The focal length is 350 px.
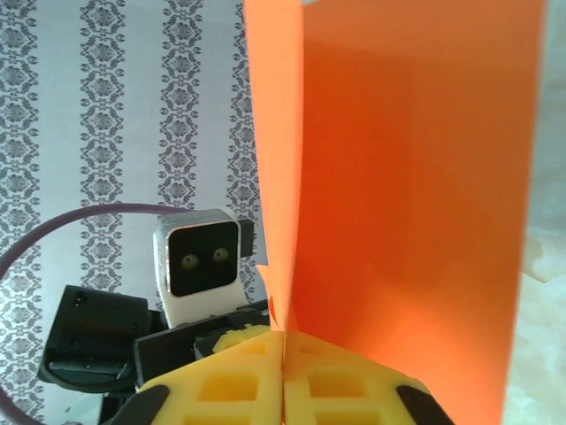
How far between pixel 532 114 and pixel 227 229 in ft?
0.634

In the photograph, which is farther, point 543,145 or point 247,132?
point 247,132

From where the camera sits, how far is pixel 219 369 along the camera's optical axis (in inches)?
2.78

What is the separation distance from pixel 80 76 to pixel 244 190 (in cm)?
35.2

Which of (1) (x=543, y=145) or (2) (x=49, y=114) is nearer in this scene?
(1) (x=543, y=145)

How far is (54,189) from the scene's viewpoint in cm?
60.7

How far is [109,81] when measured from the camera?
0.613m

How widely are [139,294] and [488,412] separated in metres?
0.615

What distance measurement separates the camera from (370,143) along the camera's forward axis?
178 mm

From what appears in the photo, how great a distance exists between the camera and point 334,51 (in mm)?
175

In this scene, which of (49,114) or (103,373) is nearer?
(103,373)

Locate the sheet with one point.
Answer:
[416,195]

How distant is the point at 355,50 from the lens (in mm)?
176

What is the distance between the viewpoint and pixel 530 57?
20.2 cm

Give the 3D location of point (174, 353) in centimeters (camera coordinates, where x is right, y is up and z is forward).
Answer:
(-5.4, -6.8, 17.2)

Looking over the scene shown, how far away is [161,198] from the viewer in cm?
66.2

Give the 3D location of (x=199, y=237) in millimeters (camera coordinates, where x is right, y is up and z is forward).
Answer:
(-42, -11, 176)

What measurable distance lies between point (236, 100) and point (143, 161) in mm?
212
